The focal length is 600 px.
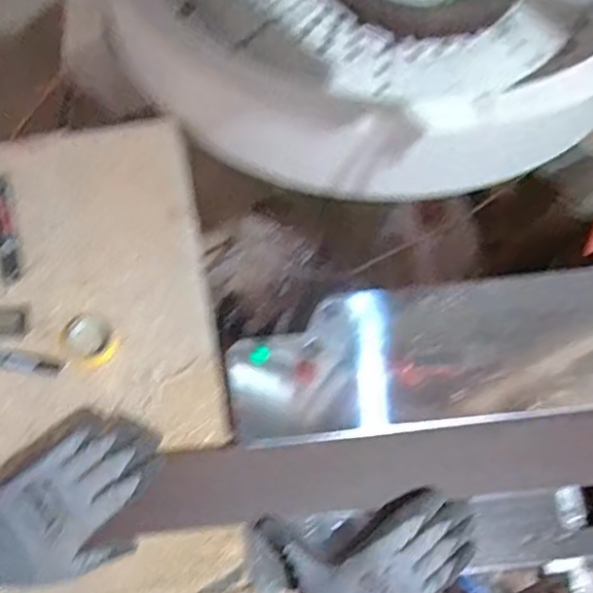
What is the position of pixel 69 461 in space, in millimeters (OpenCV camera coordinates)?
(-197, 141, 482)

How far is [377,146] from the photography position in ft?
2.075

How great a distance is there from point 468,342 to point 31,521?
0.431 metres

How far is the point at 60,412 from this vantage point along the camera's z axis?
0.540 m

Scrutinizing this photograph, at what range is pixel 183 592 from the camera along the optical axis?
49.1cm

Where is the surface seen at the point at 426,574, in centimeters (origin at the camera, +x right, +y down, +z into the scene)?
(11.0, 23.8, 50.4)

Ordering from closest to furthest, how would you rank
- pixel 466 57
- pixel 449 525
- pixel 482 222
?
1. pixel 449 525
2. pixel 466 57
3. pixel 482 222

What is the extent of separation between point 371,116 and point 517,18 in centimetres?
28.4

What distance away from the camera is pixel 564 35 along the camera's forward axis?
787 mm

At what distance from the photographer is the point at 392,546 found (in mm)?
492

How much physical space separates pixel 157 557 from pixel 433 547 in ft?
0.792

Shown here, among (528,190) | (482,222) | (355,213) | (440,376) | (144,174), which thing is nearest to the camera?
(440,376)

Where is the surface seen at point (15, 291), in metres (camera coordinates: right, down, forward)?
(-0.289, -0.007, 0.587)

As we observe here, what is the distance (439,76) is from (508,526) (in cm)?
48.4

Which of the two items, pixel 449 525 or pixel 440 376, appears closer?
pixel 449 525

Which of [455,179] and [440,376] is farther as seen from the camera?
[455,179]

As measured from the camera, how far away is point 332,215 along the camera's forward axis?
1771 mm

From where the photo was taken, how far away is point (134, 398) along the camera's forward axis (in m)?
0.555

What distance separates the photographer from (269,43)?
2.458ft

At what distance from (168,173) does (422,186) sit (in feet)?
0.882

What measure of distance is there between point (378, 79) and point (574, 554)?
0.529 m

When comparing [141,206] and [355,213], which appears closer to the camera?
[141,206]

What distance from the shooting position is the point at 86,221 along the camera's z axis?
0.630 m
